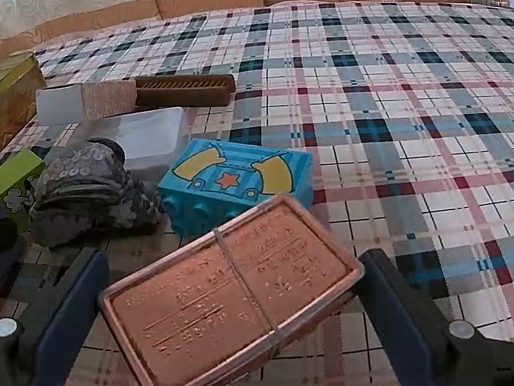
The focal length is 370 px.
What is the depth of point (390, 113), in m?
0.23
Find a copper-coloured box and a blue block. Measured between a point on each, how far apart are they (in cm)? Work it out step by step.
Copper-coloured box: pixel (191, 325), depth: about 9.2 cm
Blue block: pixel (218, 179), depth: about 16.2 cm
Difference in the image plane: about 3.6 cm
Depth difference = 16.2 - 9.2 = 7.0 cm
Total distance = sqrt(difference in the image plane^2 + depth difference^2) = sqrt(3.6^2 + 7.0^2) = 7.9 cm
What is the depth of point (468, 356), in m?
0.06
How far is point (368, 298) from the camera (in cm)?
9.8
